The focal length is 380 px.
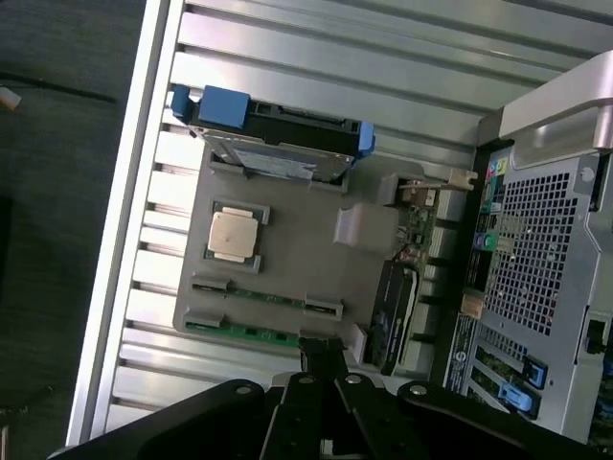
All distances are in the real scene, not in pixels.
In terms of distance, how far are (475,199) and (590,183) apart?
0.136 metres

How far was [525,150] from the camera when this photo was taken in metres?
0.315

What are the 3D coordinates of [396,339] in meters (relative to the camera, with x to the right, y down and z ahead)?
(0.073, 0.085, 0.304)

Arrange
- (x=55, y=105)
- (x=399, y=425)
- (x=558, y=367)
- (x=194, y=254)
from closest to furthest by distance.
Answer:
(x=399, y=425), (x=558, y=367), (x=194, y=254), (x=55, y=105)

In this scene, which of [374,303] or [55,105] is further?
[55,105]

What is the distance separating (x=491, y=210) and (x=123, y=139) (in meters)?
0.361

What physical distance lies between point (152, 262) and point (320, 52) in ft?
0.883

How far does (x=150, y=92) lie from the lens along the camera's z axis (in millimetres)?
375

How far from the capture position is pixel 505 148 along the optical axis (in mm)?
342

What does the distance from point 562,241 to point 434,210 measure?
0.288ft

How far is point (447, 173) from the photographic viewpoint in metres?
0.384

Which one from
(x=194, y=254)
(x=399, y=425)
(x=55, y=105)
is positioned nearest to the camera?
(x=399, y=425)

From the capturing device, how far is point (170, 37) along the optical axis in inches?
14.56

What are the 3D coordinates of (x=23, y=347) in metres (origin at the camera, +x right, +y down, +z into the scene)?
(-0.919, 0.368, 1.214)

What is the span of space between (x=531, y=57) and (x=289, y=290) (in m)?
0.345

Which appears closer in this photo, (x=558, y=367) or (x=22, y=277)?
(x=558, y=367)

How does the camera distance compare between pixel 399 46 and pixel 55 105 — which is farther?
pixel 55 105

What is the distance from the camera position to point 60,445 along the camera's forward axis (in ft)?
4.015

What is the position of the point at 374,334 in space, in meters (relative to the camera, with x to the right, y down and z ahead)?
(0.062, 0.090, 0.337)

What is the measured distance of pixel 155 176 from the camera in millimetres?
373

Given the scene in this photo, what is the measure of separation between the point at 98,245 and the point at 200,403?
129.5 cm

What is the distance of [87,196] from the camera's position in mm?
1209

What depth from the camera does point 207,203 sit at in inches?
14.48
